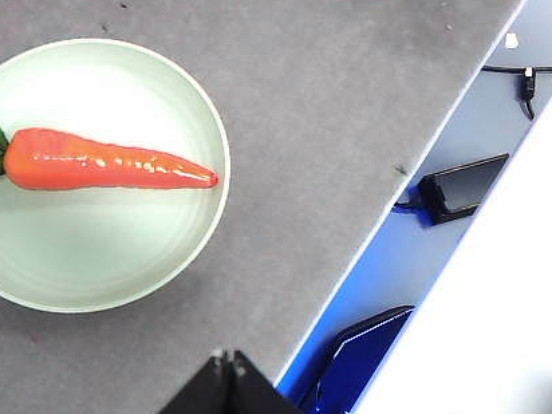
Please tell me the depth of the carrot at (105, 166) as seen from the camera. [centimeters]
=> 39.8 cm
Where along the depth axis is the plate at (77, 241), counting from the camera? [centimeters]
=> 40.6 cm
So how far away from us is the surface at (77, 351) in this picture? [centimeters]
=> 38.4 cm
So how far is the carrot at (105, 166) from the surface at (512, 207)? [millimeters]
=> 276 mm
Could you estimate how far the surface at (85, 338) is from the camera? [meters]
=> 0.387 m
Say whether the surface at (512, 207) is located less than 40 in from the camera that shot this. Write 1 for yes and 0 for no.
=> 1
